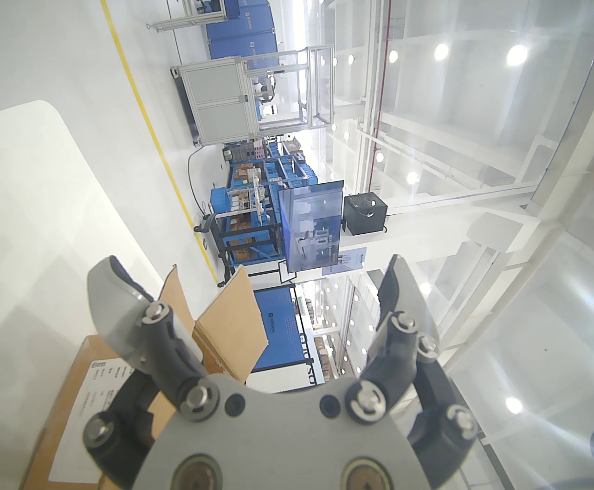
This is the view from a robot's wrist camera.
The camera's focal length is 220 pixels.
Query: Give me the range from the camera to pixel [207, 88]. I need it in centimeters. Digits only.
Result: 275.9
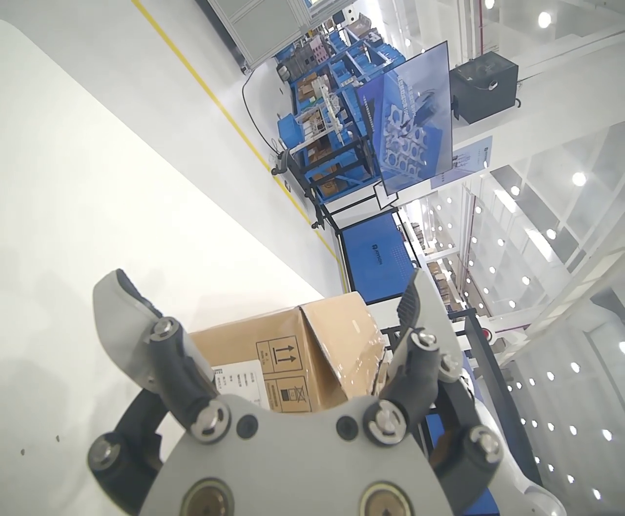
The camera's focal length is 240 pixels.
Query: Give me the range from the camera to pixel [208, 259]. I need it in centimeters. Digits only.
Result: 36.0
